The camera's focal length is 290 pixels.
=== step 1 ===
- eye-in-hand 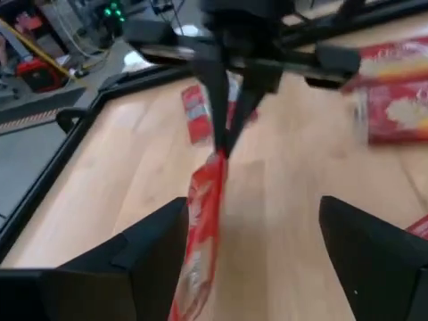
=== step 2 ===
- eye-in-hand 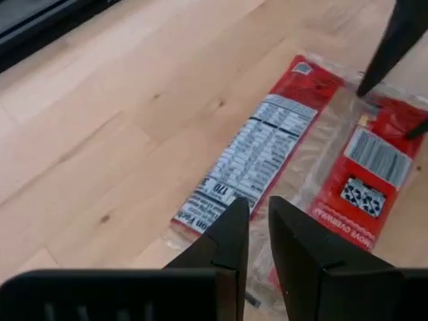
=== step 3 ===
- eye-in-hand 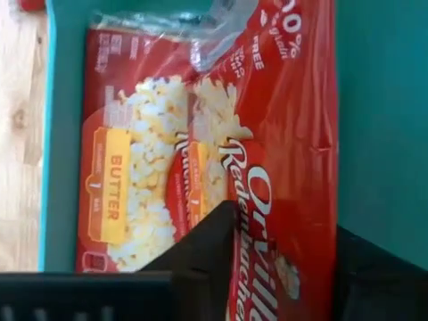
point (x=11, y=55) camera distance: 208 mm
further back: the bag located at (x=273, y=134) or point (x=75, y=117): point (x=75, y=117)
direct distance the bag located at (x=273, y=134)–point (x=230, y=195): 35 mm
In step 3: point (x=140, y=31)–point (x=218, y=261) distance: 133 mm
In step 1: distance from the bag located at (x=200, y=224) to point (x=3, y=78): 5157 mm
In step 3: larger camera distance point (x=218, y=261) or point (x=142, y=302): point (x=218, y=261)
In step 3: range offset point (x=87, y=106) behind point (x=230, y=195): 58 mm
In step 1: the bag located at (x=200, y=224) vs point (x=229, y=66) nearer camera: the bag located at (x=200, y=224)
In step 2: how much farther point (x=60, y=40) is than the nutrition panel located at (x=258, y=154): 85 mm
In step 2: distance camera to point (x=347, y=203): 171 mm
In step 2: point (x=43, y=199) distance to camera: 195 mm
